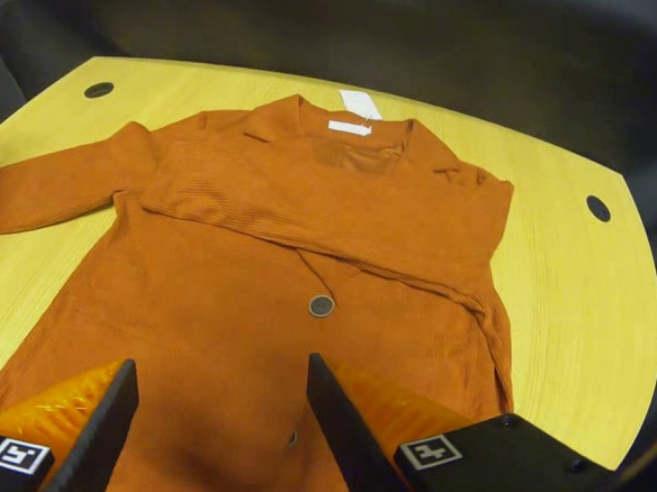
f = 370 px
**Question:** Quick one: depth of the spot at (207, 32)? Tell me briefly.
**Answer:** The spot at (207, 32) appears at a camera distance of 477 mm.

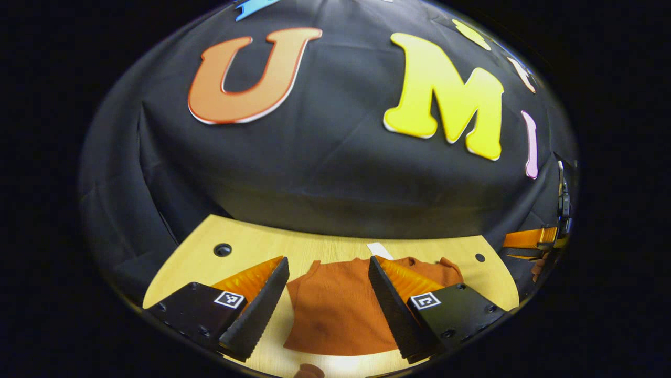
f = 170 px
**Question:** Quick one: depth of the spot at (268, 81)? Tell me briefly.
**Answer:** The spot at (268, 81) appears at a camera distance of 271 mm.

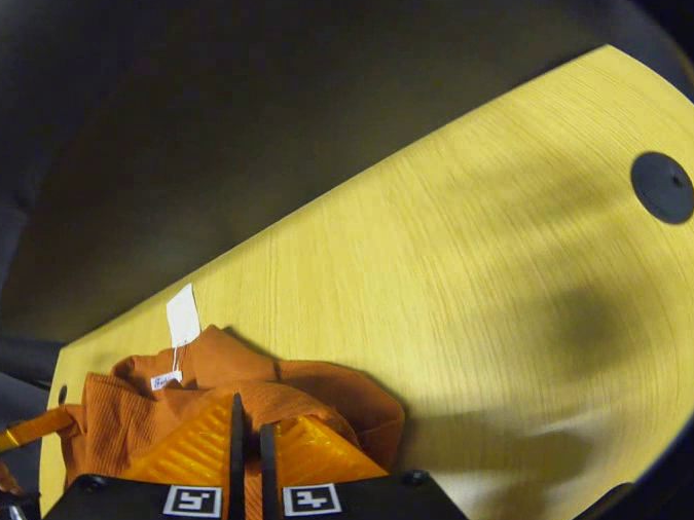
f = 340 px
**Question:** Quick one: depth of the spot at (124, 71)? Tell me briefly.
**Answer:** The spot at (124, 71) appears at a camera distance of 142 mm.

